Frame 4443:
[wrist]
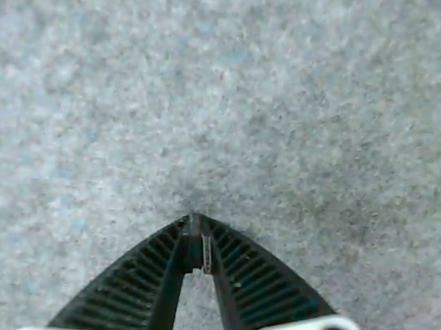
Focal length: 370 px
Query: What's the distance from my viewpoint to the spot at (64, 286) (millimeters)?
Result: Its depth is about 125mm.
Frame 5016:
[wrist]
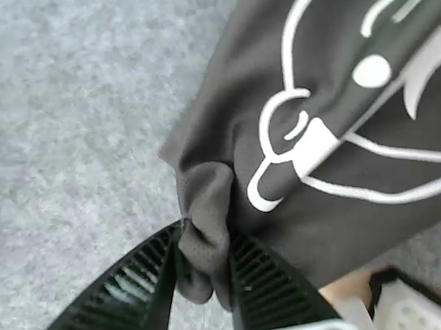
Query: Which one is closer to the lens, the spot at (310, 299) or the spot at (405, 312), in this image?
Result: That would be the spot at (310, 299).
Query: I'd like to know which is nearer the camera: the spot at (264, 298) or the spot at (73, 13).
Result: Should be the spot at (264, 298).
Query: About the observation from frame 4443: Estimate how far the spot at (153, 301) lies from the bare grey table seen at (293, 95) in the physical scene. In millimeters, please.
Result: 67mm or so.
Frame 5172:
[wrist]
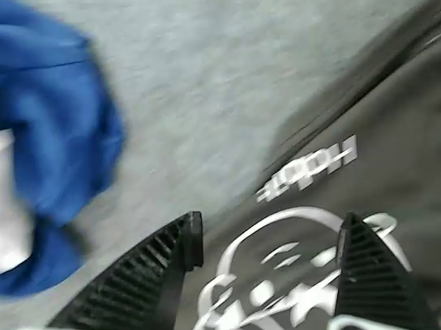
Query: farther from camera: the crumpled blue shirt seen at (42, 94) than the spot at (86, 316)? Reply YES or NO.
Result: YES
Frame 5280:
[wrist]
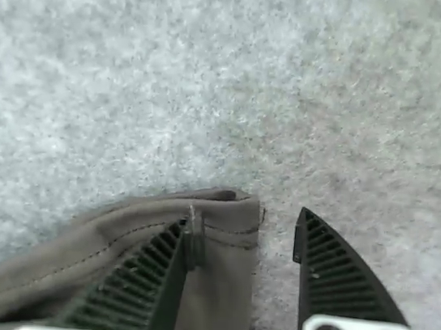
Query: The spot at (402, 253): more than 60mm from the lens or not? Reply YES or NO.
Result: YES
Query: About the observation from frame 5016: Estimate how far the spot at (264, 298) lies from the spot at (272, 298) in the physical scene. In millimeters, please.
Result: I'd say 2mm.
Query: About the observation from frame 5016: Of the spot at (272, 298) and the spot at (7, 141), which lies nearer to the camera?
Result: The spot at (272, 298) is the nearer one.
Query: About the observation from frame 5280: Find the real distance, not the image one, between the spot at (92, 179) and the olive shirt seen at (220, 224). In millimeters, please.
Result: It's about 49mm.
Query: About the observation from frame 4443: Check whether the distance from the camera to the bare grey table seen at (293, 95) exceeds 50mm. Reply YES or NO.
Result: YES
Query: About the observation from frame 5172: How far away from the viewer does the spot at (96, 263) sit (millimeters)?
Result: 285mm from the camera.
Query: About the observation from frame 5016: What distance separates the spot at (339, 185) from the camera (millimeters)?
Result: It's about 147mm away.
